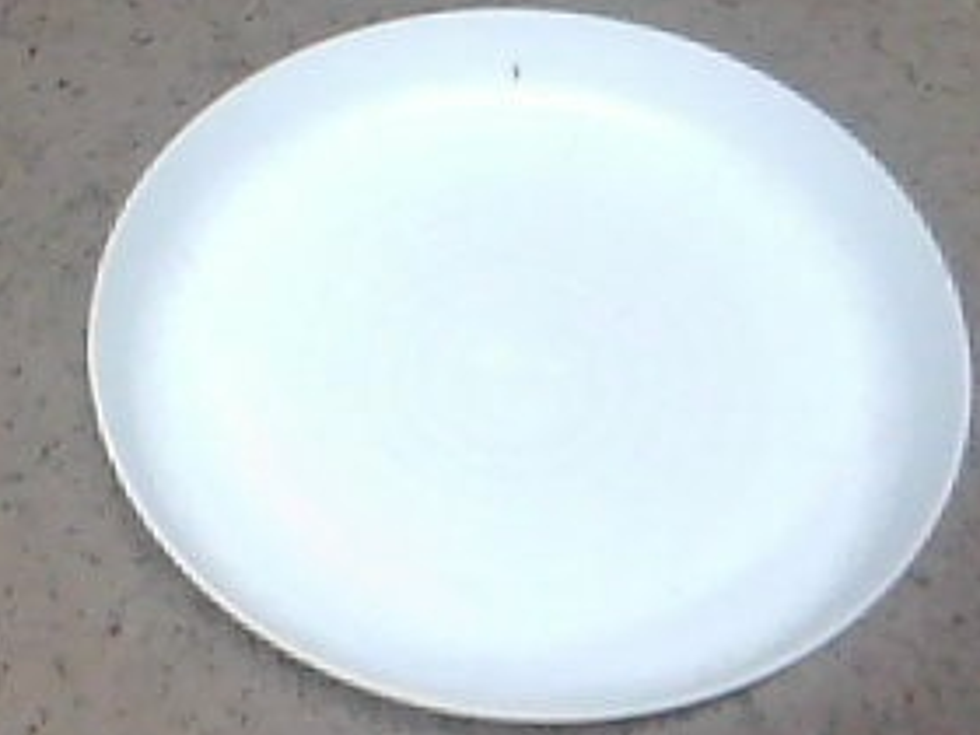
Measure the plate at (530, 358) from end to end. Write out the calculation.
True size: about 17.9 cm
Endpoints: (92, 365), (967, 365)
Size in pixels = 967 - 92 = 875 px
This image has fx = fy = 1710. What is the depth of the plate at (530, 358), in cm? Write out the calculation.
Depth = focal length * true size / size in pixels = 1710 * 17.9 / 875 = 35.0 cm
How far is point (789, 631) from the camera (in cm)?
33.1
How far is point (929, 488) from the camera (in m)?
0.34
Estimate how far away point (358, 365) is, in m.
0.37
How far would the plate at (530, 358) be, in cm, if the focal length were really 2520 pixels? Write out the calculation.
Depth = focal length * true size / size in pixels = 2520 * 17.9 / 875 = 51.6 cm
